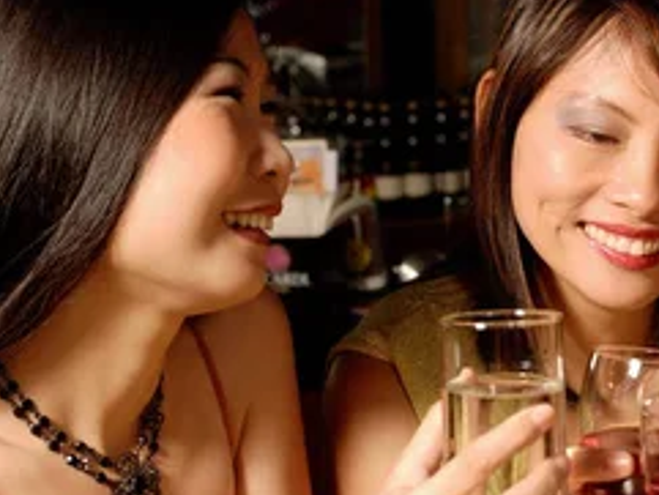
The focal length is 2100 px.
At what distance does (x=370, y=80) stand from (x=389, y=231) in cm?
67

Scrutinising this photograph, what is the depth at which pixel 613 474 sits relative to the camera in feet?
5.71

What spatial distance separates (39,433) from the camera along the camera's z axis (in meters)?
2.07

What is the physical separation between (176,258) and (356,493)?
51 cm

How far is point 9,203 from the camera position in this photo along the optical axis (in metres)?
1.96

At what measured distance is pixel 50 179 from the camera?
6.45ft

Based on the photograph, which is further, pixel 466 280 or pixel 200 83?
pixel 466 280

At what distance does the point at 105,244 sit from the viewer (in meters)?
1.98

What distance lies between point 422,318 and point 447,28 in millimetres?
3867

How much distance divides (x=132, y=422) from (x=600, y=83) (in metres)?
0.63

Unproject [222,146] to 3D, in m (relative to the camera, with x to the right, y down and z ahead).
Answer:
(-0.10, -0.09, 1.98)

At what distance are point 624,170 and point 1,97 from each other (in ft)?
2.26

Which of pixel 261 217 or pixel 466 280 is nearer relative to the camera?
pixel 261 217

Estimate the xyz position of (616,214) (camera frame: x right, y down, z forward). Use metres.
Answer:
(0.31, -0.04, 2.25)

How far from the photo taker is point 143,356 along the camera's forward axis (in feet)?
6.93

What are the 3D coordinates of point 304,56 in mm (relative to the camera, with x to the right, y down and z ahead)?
(-72, -565, 6228)

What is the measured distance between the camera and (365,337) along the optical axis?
242 cm

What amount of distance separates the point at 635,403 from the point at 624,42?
0.65 meters

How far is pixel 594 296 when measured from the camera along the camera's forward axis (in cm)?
229

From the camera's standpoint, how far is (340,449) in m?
2.41
